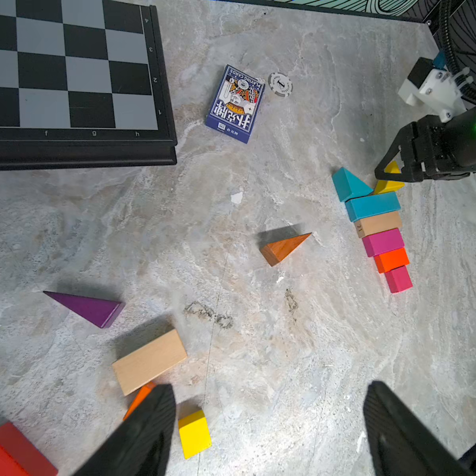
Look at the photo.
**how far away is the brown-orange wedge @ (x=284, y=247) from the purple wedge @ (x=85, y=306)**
About 202 millimeters

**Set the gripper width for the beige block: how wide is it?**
About 29 millimeters

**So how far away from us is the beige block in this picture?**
About 241 millimeters

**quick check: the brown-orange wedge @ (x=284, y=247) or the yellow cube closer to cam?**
The yellow cube

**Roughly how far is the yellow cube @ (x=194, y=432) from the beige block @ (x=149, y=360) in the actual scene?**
About 74 millimeters

